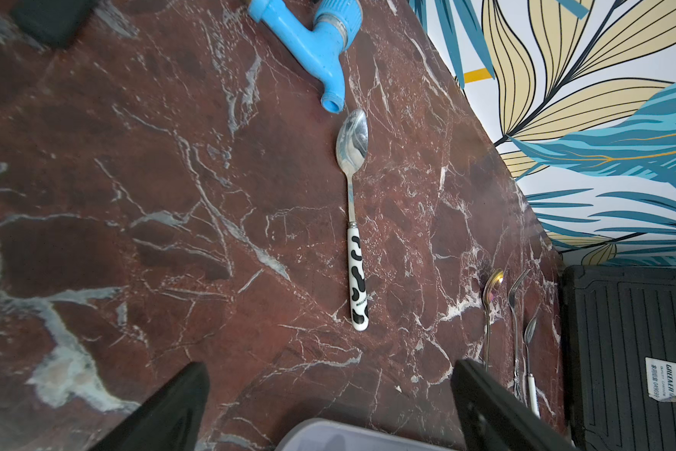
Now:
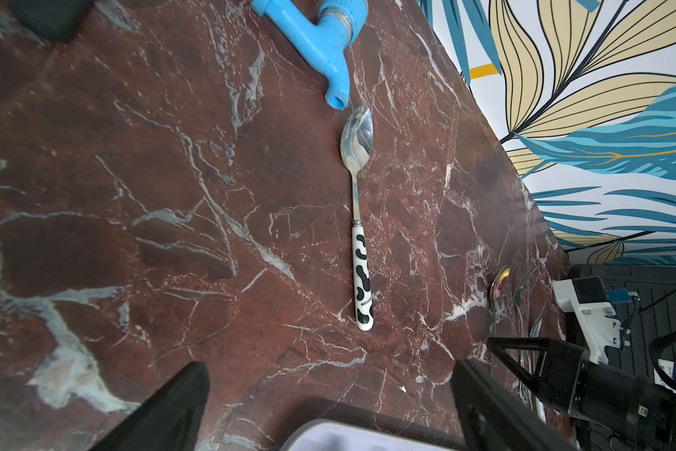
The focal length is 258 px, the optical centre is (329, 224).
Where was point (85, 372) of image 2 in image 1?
[83, 371]
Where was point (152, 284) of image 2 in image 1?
[150, 285]
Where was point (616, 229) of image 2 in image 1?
[609, 230]
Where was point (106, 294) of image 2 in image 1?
[105, 294]
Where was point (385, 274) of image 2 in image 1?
[380, 275]
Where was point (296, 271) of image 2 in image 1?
[292, 272]
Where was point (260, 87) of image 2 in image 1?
[256, 92]
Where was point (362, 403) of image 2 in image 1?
[357, 403]
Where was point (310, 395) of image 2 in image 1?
[306, 395]
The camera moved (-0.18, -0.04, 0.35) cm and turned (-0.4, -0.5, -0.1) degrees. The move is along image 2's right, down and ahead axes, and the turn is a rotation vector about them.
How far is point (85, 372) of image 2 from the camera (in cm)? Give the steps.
Match in image 1: (83, 371)
Lens distortion: small, but non-square pixels can throw off triangulation
Estimated depth ≈ 12.3 cm
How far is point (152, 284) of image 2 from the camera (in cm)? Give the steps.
Match in image 1: (150, 285)
Lens distortion: small
With the camera's turn undone = (150, 285) rotated by (0.4, 0.5, 0.1) degrees = (153, 282)
Parallax in y = 282 - 284 = -2 px, too small to triangulate
Estimated depth ≈ 14.2 cm
